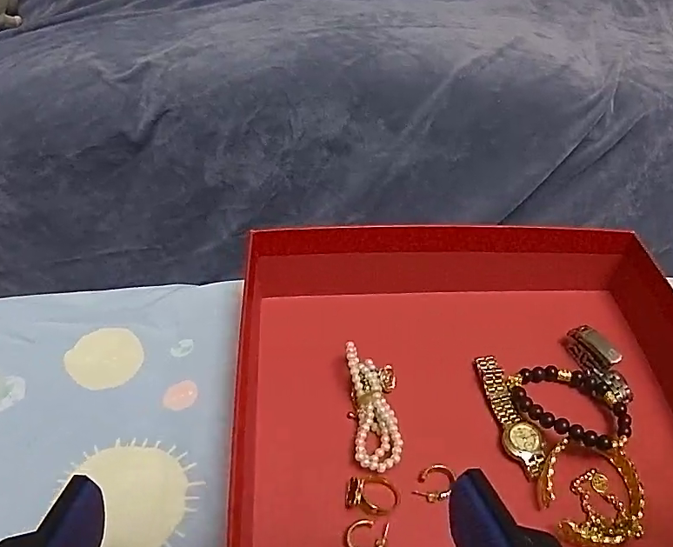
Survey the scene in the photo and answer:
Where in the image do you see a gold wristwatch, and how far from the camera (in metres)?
(507, 408), 0.260 metres

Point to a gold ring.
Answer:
(372, 495)

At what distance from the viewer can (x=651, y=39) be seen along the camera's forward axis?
864 millimetres

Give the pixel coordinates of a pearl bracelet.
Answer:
(376, 416)

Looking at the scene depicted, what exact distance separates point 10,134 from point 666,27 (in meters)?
1.25

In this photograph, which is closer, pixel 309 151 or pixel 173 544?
pixel 173 544

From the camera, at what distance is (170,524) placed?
209 mm

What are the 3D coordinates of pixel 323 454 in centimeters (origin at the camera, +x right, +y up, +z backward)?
(-0.5, -8.4, -24.1)

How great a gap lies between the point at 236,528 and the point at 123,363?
0.14 metres

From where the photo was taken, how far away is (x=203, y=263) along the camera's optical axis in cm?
80.3

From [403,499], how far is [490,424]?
2.46 inches

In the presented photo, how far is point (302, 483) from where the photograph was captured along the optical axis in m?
0.23

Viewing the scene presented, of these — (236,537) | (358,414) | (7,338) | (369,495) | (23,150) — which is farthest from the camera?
(23,150)

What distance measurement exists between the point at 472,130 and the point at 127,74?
49.1 cm

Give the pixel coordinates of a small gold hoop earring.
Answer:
[437, 482]

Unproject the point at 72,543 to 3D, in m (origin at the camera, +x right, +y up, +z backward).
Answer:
(-0.050, -0.051, -0.085)

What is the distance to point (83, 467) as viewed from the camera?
226 mm

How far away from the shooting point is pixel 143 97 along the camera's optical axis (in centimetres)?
69.0

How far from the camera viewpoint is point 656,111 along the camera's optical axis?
0.73 m

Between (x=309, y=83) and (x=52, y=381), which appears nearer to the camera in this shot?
(x=52, y=381)

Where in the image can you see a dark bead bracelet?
(572, 408)

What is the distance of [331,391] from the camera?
26.9 centimetres

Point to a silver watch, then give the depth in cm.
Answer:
(598, 356), 27.1 cm
